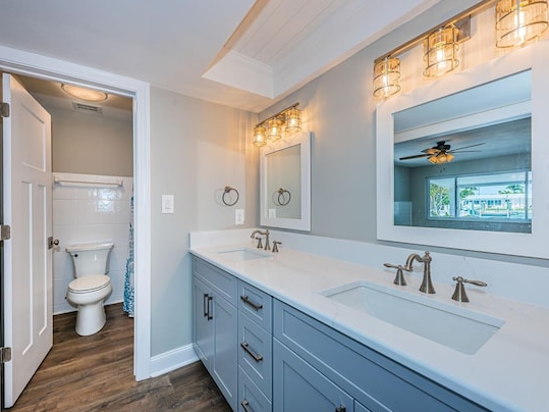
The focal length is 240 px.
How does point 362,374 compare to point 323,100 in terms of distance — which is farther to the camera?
point 323,100

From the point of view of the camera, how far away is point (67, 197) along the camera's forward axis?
251 cm

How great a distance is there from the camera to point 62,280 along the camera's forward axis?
2.48 m

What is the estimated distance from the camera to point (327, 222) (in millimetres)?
1628

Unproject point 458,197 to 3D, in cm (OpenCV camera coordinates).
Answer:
(76, -4, 108)

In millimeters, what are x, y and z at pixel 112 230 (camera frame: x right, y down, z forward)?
(-1938, 296, 2755)

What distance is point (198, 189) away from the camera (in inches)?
74.9

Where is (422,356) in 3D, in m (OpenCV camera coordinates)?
(0.34, 0.35, 0.59)

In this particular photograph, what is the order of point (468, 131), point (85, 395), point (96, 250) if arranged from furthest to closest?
point (96, 250)
point (85, 395)
point (468, 131)

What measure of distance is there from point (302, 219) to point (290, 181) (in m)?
0.33

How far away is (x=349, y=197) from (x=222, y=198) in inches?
41.0

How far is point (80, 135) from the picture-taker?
8.61ft

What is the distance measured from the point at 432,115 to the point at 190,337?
6.92 ft

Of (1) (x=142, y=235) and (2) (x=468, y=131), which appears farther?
(1) (x=142, y=235)

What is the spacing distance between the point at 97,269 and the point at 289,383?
2.52 meters

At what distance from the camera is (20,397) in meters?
1.41

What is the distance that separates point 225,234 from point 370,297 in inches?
48.2

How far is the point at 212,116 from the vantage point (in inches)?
77.7

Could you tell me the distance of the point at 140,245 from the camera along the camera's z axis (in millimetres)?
1646

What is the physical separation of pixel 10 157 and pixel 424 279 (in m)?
2.28

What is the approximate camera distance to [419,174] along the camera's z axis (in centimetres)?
120

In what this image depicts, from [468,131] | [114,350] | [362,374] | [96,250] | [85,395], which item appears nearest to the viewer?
[362,374]

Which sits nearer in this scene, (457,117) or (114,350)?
(457,117)
